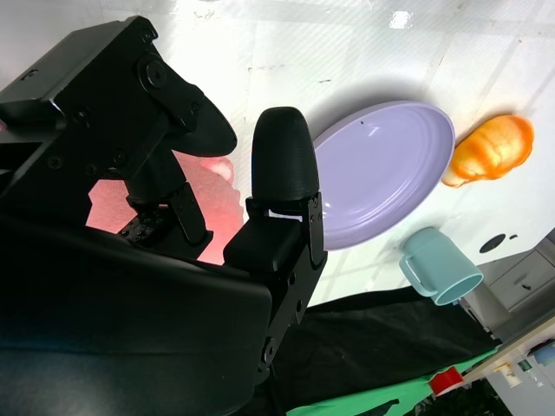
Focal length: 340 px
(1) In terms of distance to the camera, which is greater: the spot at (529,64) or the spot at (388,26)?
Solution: spot at (529,64)
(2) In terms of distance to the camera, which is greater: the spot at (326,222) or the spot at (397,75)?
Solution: spot at (326,222)
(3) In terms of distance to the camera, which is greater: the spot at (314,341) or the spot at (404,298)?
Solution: spot at (404,298)
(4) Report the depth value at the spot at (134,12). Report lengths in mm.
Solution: 190
